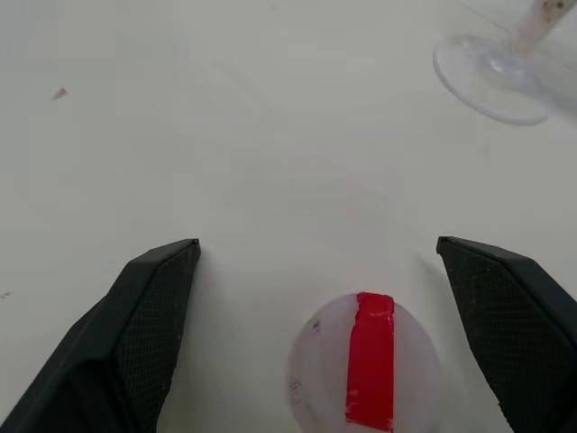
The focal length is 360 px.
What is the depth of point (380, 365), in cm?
8.2
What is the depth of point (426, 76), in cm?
18.7
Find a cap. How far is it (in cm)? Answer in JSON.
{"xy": [365, 365], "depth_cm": 8.1}
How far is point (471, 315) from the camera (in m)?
0.082
